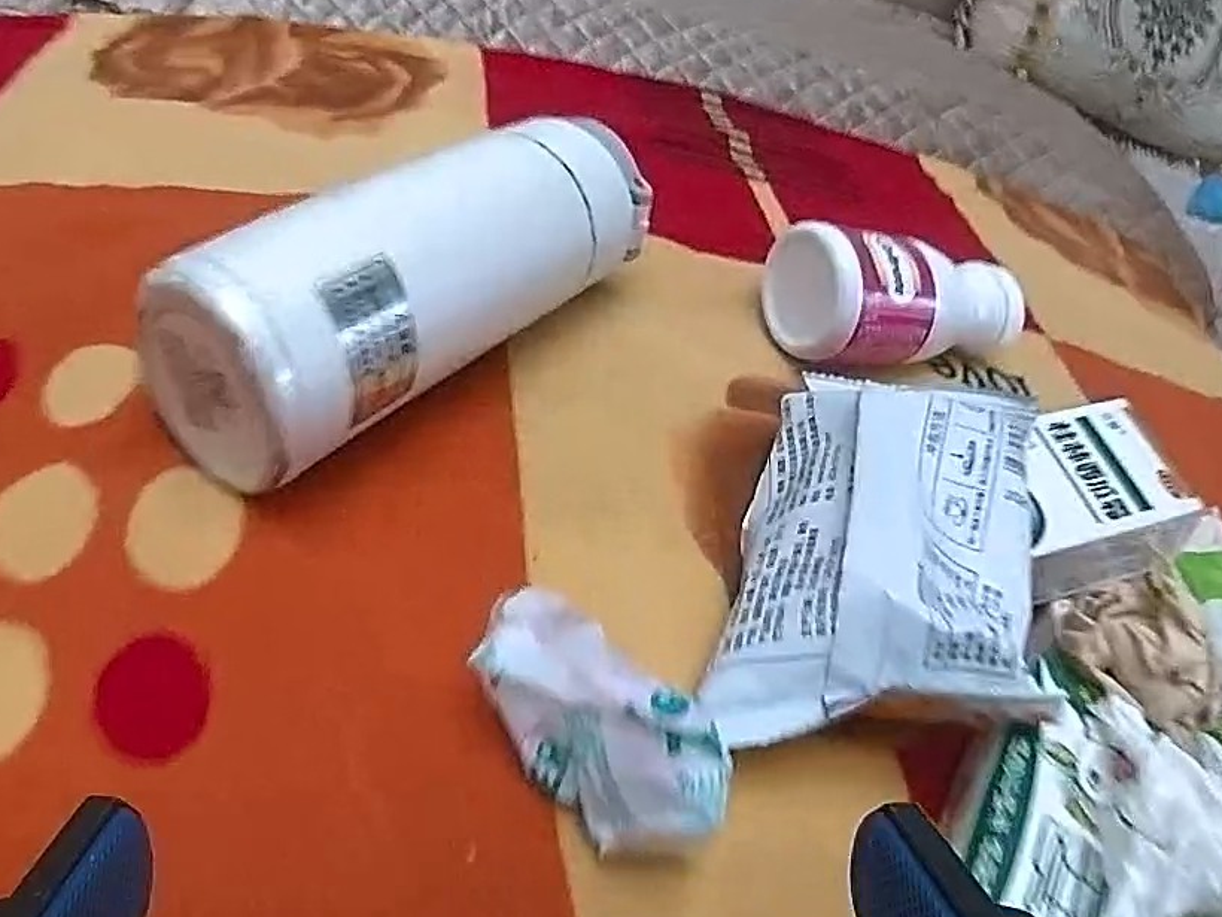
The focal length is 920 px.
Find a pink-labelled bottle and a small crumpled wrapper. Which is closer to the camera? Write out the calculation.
Pink-labelled bottle: pixel (874, 300), depth: about 28.0 cm
Small crumpled wrapper: pixel (605, 732), depth: about 17.6 cm
Comparison: 17.6 < 28.0
Closer to the camera: small crumpled wrapper
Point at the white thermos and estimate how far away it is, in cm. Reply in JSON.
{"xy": [367, 315], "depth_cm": 21.2}
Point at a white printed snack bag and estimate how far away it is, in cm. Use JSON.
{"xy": [888, 553], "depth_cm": 19.5}
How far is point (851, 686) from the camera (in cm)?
18.8
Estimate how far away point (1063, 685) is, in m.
0.192
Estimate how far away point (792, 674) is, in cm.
19.5
